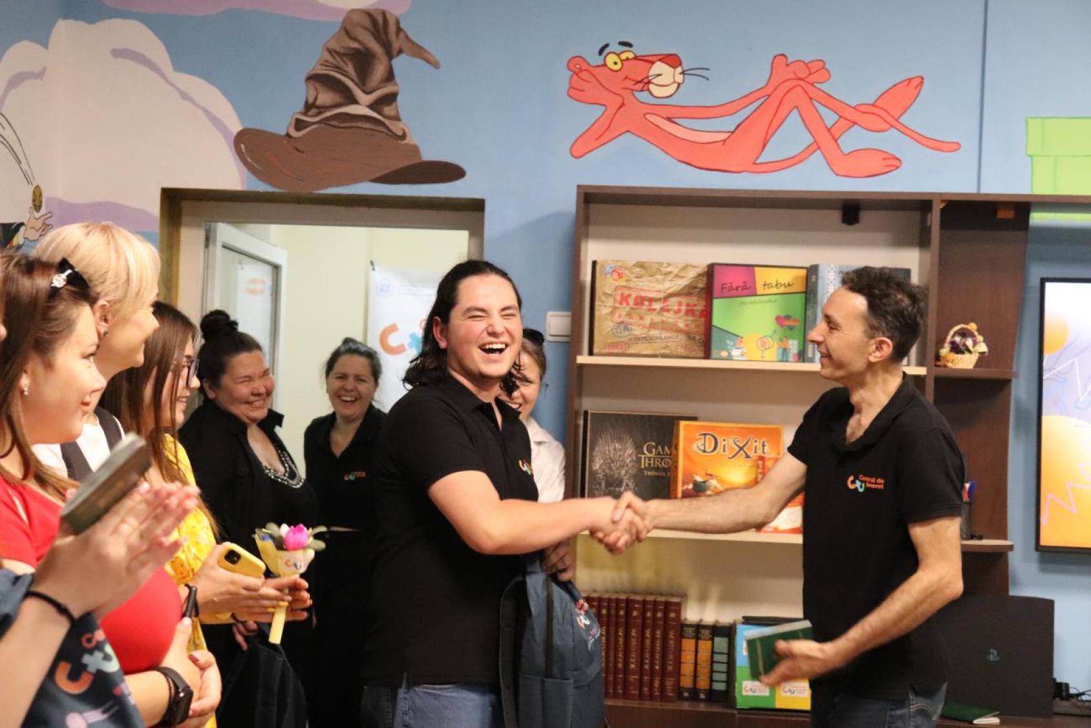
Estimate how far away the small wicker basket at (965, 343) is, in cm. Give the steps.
Opposite edges: (938, 351), (988, 351)
True span ≈ 16.5 cm
Span in the image = 988 - 938 = 50 px
Focal length ≈ 1060 px
Depth = focal length * true span / span in the image = 1060 * 16.5 / 50 = 349.8 cm
